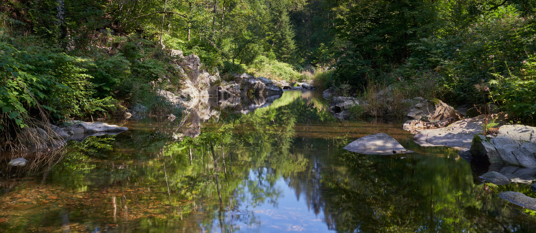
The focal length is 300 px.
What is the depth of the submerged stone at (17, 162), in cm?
448.0
